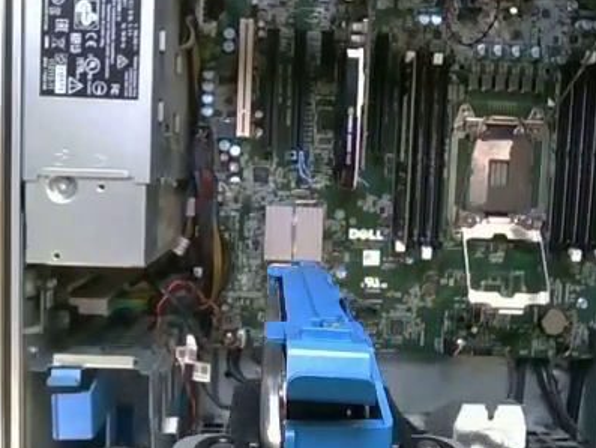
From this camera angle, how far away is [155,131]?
31.2 centimetres

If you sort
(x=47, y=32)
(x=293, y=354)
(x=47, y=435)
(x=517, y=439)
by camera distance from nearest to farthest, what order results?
1. (x=293, y=354)
2. (x=47, y=32)
3. (x=47, y=435)
4. (x=517, y=439)

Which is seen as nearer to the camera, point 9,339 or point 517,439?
point 9,339

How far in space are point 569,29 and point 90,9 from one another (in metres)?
0.349

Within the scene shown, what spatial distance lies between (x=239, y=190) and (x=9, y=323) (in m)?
0.196

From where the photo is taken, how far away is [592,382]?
1.569 feet

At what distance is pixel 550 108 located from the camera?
457 millimetres

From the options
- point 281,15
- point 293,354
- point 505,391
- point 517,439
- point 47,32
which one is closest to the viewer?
point 293,354

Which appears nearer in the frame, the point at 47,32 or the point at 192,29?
the point at 47,32

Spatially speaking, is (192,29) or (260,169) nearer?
(192,29)

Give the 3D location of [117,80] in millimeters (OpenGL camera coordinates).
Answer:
(-91, 72, -296)

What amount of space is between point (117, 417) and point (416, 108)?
297mm

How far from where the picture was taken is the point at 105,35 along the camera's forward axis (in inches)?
11.58

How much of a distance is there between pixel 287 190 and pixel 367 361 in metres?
0.337

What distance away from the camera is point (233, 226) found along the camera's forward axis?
0.447 meters

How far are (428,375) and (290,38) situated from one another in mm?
281

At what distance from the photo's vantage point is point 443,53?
440 mm

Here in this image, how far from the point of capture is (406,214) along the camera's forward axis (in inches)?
17.40

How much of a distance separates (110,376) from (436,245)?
0.248m

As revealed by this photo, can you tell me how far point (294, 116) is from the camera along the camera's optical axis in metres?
0.437

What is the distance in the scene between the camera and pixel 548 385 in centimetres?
48.3

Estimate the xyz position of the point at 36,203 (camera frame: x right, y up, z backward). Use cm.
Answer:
(-13.4, 1.0, -29.7)

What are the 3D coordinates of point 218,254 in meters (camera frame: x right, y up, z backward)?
(-0.052, -0.020, -0.383)
